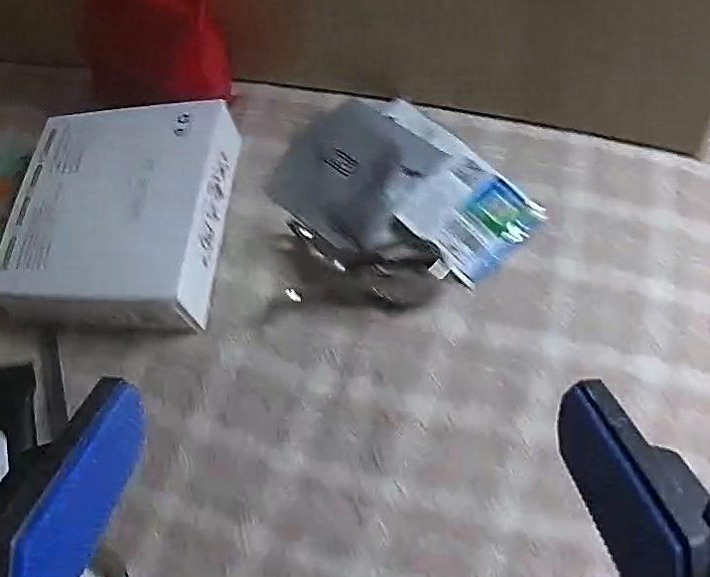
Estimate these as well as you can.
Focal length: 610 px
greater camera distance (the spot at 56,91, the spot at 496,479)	the spot at 56,91
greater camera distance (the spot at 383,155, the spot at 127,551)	the spot at 383,155
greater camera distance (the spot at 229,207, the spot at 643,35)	the spot at 229,207
